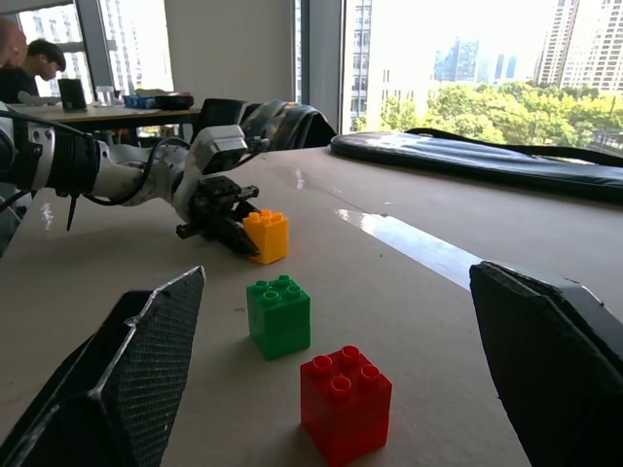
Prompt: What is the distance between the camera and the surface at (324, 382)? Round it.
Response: 0.17 m.

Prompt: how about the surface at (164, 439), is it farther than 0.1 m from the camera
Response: No.

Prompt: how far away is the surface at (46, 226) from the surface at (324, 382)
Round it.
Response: 0.41 m.

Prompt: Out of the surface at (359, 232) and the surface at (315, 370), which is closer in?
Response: The surface at (315, 370).

